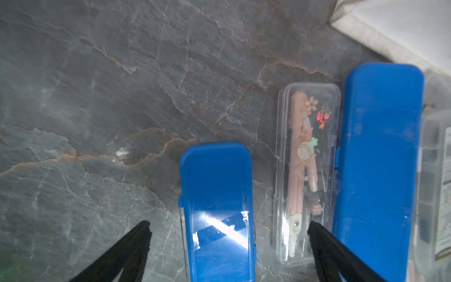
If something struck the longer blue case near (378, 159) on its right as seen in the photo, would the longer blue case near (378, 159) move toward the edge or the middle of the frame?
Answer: the middle
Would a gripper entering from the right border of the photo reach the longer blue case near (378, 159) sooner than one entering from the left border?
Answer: yes
